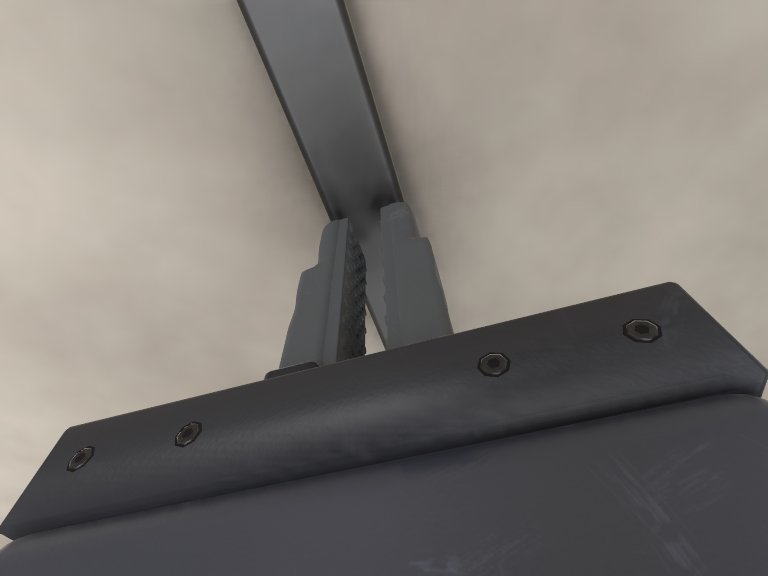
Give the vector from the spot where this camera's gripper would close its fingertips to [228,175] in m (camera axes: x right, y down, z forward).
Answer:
(-0.056, -0.024, 0.007)

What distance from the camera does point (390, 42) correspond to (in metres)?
0.138

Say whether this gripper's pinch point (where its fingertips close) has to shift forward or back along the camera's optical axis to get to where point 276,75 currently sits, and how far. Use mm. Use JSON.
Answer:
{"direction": "back", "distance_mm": 24}

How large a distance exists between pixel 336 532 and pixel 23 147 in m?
0.182

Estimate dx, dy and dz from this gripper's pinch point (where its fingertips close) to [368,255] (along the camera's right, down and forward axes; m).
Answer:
(-0.002, 0.006, 0.016)

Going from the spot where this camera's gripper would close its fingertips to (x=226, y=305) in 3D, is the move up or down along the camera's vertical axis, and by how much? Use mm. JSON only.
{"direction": "down", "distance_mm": 28}

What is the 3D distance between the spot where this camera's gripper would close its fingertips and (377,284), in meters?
0.031

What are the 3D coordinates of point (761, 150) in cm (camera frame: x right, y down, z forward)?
(14.8, -5.4, 16.4)

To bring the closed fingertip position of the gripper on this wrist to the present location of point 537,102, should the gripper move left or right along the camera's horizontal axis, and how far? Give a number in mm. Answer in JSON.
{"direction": "right", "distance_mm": 59}

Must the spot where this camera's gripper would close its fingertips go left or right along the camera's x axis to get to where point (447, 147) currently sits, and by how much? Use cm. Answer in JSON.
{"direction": "right", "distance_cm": 2.8}

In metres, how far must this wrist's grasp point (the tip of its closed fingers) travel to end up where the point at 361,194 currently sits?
0.016

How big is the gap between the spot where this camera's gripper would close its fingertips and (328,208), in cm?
2.0

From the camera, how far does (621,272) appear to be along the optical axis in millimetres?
196

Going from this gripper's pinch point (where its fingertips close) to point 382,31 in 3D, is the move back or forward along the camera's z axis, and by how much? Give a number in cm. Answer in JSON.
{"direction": "back", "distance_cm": 1.9}

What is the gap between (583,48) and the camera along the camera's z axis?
14.1cm

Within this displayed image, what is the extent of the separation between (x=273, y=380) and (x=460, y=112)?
121 millimetres

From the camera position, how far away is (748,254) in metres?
0.192

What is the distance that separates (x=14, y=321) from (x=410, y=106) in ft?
0.683

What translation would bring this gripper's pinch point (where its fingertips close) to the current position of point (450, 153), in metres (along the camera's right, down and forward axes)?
(0.030, -0.032, 0.005)

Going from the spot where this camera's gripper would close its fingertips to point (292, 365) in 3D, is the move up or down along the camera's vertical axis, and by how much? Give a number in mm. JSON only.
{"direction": "down", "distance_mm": 36}
